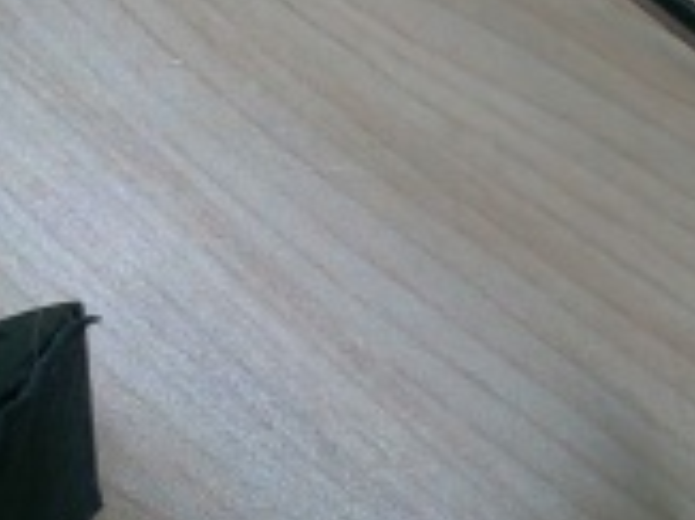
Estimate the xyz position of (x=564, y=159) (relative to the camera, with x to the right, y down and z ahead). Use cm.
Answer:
(3.1, -1.4, 13.4)

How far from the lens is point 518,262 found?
0.413ft

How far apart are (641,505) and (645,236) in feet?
0.123

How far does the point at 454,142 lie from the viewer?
13.3 centimetres

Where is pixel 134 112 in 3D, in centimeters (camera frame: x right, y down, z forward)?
(-3.0, -2.0, 13.0)

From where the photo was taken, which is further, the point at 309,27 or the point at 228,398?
the point at 309,27

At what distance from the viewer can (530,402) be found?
11.8cm

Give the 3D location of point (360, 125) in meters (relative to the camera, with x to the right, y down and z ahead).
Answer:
(0.002, -0.019, 0.133)

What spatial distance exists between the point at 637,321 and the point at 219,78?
67 mm

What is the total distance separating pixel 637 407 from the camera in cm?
11.9

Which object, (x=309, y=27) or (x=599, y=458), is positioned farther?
(x=309, y=27)

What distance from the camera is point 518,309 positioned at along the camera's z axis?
12.3 cm

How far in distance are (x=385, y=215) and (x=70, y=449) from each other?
58 mm

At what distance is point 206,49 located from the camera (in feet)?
0.446

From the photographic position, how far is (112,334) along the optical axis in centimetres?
11.7

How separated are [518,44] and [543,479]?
66 millimetres

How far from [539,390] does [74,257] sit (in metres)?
0.063

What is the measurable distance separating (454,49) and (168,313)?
5.9 centimetres

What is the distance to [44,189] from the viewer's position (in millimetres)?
124

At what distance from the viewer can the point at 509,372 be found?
11.9 centimetres
